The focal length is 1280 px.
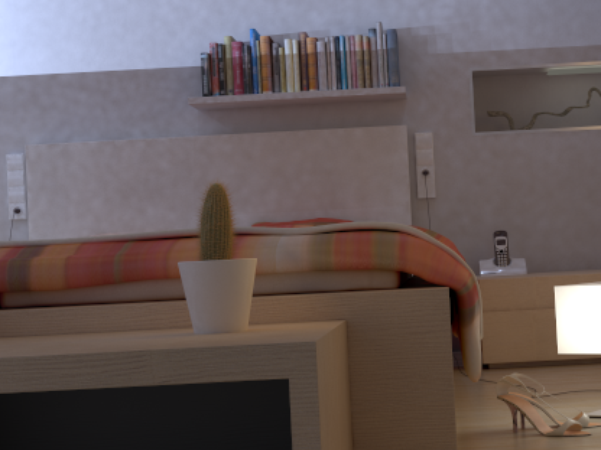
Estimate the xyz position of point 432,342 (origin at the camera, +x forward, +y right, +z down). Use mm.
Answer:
(2550, 264, 236)

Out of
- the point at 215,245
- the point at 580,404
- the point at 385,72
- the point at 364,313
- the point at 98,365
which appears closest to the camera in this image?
the point at 98,365

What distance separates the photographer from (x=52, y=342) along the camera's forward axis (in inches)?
92.1

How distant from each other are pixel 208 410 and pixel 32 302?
51 cm

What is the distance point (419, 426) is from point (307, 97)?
302cm

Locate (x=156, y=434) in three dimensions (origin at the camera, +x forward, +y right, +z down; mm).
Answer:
(2510, -274, 405)

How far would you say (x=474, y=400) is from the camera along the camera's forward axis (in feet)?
12.0

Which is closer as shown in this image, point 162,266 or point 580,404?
point 162,266

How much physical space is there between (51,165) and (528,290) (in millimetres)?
2220

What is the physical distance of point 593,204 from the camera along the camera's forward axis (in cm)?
550

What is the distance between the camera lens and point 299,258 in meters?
2.67

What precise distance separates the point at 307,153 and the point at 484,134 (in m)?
0.78

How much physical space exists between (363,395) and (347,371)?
7 cm

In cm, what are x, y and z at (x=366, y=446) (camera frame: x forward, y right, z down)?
(256, 13, 44)

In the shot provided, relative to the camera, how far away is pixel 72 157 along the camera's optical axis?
564 centimetres

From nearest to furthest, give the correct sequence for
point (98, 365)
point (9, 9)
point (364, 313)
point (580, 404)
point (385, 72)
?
point (98, 365), point (364, 313), point (580, 404), point (385, 72), point (9, 9)

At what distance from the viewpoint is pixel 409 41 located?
221 inches

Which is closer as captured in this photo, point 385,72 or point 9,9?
point 385,72

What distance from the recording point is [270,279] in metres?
2.72

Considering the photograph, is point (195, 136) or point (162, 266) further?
point (195, 136)

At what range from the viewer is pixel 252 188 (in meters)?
5.56

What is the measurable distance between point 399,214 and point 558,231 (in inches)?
27.7

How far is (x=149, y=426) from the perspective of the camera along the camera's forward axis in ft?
8.24
